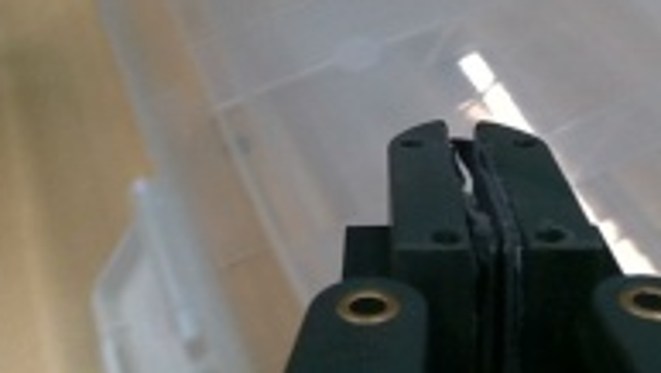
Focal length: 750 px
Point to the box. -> <635, 100>
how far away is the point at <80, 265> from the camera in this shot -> 346 mm
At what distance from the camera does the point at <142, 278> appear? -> 251 mm
